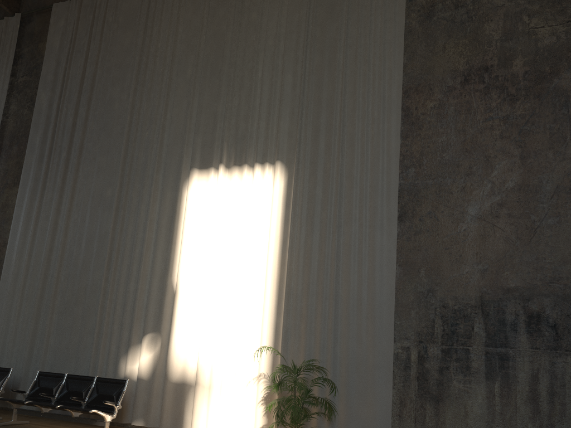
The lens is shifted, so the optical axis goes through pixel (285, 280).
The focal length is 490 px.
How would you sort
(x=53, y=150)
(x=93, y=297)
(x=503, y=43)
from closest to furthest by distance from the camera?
(x=503, y=43) → (x=93, y=297) → (x=53, y=150)

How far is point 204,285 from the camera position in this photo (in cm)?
802

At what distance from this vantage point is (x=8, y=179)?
413 inches

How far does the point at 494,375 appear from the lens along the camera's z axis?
20.6 ft

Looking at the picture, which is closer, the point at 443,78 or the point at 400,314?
the point at 400,314

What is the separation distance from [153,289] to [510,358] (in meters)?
5.56

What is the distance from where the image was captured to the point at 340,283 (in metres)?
7.14

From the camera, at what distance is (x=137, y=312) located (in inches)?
327

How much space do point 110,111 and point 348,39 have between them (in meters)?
4.74

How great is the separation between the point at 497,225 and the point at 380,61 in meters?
3.14

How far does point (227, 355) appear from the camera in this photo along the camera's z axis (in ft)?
24.7

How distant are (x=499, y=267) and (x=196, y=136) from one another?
17.7 ft

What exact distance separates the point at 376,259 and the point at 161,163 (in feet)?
14.4

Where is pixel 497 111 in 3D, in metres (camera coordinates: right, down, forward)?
(3.00, -2.39, 6.94)

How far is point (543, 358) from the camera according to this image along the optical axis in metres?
6.13

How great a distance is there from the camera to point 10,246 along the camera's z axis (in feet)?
32.1

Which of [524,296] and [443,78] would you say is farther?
[443,78]

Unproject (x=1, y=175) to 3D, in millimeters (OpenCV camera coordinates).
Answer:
(-6135, -2256, 10582)

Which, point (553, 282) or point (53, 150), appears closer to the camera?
point (553, 282)

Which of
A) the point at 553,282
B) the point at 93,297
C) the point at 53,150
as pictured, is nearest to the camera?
the point at 553,282

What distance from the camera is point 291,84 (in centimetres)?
812

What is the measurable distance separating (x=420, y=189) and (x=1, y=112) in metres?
9.26

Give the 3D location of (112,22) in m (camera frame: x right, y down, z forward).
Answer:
(-3.51, -5.25, 9.96)
